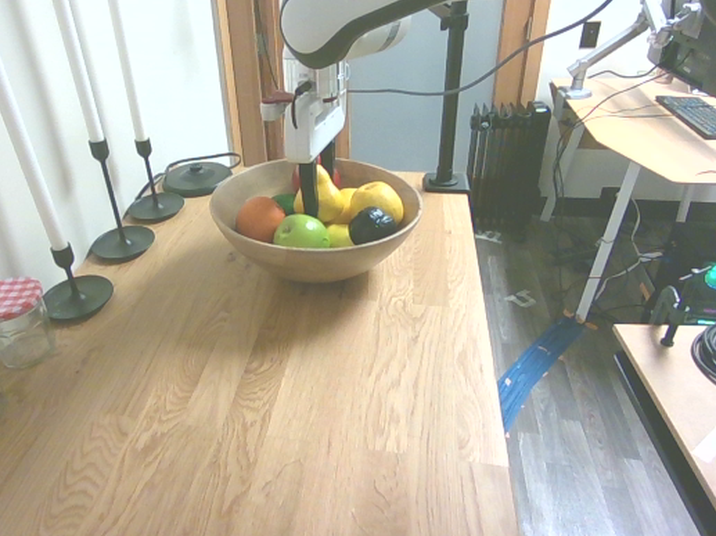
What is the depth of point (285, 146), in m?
0.710
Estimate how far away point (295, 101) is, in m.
0.684
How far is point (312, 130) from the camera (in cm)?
70.9
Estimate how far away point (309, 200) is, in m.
0.786
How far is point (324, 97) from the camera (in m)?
0.746
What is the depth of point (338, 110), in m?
0.826
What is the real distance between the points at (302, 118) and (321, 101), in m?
0.062
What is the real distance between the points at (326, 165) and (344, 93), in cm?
11.3
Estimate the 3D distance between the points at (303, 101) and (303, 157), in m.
0.071
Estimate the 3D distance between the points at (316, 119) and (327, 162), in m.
0.131
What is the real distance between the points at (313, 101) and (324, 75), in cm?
4.2
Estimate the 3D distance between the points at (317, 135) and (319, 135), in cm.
0.6
